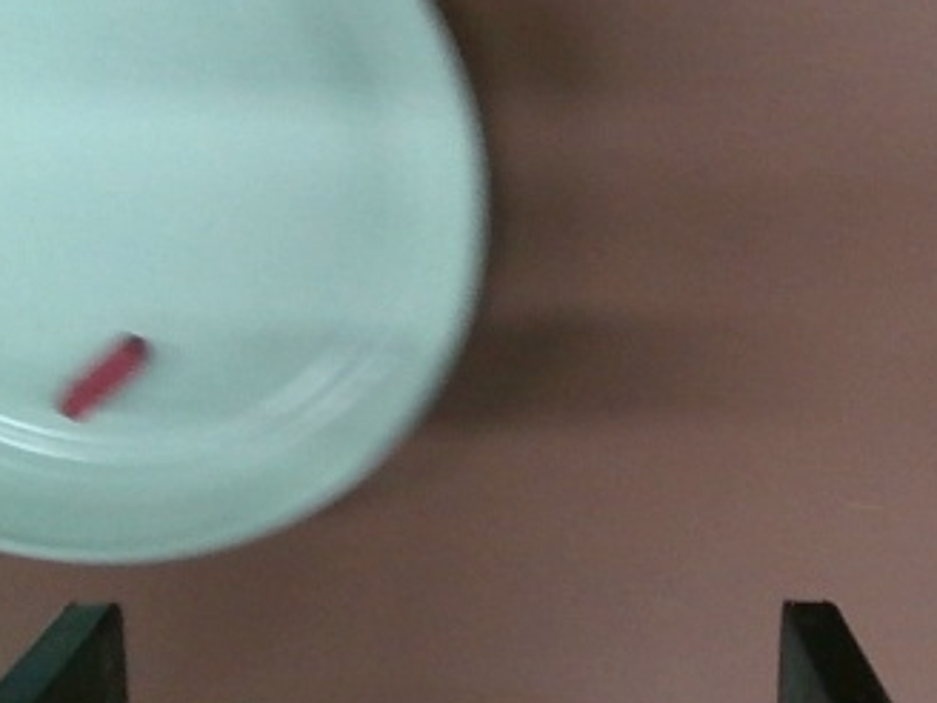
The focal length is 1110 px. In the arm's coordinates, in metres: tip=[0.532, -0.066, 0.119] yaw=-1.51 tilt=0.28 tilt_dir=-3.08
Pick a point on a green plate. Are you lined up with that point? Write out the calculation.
Green plate: at (12, 64)
Where the gripper would land: (483, 265)
Error right in the image ≈ -0.110 m
Error up in the image ≈ 0.057 m
Image right, in the arm's axes = (cos(yaw), sin(yaw)) = (cos(-1.51), sin(-1.51)) = (0.061, -0.998)
Image up, in the arm's axes = (-sin(yaw), cos(yaw)) = (0.998, 0.061)
Move = error right × image right + error up × image up = -0.110 × (0.061, -0.998) + 0.057 × (0.998, 0.061) = (0.050, 0.113) m
New position = tip + move = (0.532, -0.066) + (0.050, 0.113) = (0.582, 0.047) m
Distance to move = √(0.050² + 0.113²) = 0.124 m
Lined up (within 0.02 m)? 0.124 ≥ 0.02, so no
